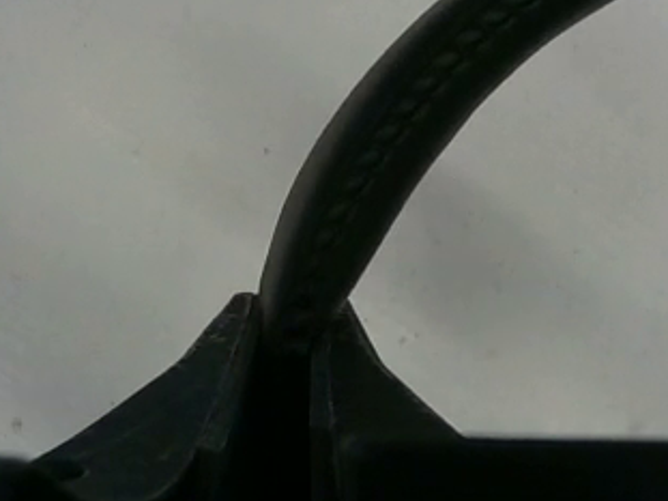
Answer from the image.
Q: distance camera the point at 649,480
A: It's about 35 millimetres away.
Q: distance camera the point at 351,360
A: It's about 112 millimetres away.
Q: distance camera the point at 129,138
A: It's about 357 millimetres away.
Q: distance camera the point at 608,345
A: It's about 381 millimetres away.
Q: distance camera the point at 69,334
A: It's about 349 millimetres away.
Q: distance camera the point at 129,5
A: It's about 360 millimetres away.
